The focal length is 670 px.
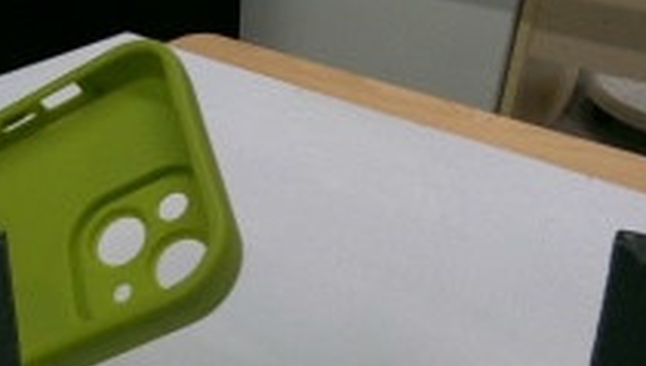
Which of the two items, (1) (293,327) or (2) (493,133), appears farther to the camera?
(2) (493,133)

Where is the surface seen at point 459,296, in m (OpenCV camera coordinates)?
(0.061, 0.052, 0.312)

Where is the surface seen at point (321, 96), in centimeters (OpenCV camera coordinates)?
(-0.3, -6.3, 50.2)

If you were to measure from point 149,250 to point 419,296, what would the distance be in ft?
0.622

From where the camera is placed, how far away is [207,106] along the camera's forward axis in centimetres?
47.6

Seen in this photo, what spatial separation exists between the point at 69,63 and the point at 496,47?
1.135 meters

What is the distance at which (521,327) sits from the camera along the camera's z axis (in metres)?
0.298

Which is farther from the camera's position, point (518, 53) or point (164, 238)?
point (518, 53)

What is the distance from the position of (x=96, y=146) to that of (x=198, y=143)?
34 mm

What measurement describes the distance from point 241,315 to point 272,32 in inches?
62.01

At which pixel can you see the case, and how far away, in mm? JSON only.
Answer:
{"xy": [59, 219], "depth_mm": 154}

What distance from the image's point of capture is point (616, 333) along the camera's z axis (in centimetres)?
9.5

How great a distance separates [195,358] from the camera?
264 millimetres

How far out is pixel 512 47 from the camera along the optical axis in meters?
1.486

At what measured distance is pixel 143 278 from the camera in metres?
0.138

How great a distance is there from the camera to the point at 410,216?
370 mm

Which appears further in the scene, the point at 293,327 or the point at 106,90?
the point at 293,327

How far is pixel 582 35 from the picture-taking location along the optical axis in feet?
4.655
